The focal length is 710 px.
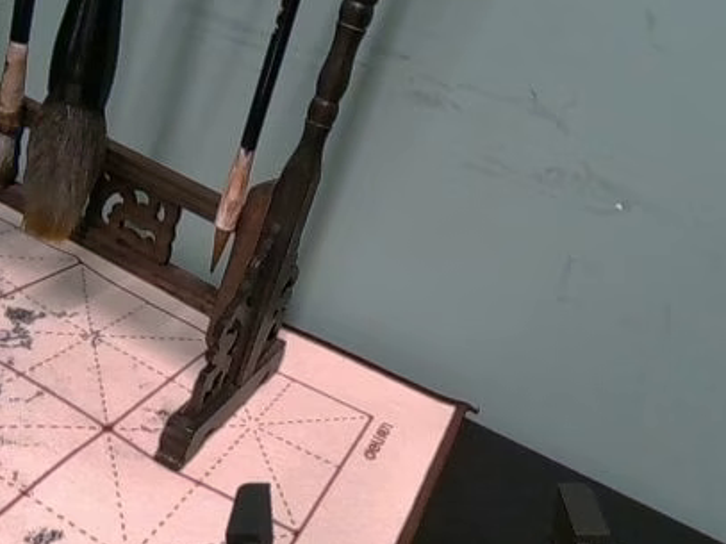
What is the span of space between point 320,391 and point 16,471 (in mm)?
162

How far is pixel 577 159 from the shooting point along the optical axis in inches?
14.58

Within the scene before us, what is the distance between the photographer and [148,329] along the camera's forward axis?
1.304ft

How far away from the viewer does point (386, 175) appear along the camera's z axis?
406 millimetres

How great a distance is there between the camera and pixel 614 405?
402 mm

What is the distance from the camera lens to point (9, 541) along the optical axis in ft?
0.851

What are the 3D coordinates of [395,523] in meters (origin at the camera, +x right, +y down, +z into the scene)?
(0.015, 0.118, 0.325)

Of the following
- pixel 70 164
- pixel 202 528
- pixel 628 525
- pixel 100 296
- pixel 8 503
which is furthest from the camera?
pixel 100 296

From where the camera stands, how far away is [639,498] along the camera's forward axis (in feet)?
1.363

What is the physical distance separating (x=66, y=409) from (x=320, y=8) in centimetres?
24.7

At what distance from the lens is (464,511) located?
0.346m

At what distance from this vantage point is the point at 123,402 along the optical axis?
341mm

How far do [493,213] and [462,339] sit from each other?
80 millimetres

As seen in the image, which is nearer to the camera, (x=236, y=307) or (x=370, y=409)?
(x=236, y=307)

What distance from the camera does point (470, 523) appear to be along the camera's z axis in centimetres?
33.9

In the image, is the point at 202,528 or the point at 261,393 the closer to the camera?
the point at 202,528

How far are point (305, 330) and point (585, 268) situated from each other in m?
0.177

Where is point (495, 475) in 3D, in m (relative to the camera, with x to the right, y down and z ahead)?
(0.072, 0.111, 0.377)

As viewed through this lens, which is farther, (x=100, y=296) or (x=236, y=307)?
(x=100, y=296)

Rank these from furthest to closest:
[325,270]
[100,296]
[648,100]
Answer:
[325,270] → [100,296] → [648,100]

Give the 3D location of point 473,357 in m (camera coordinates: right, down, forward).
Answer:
(0.067, 0.052, 0.422)

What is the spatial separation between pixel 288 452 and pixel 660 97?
25.7cm

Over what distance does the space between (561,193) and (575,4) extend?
96 millimetres
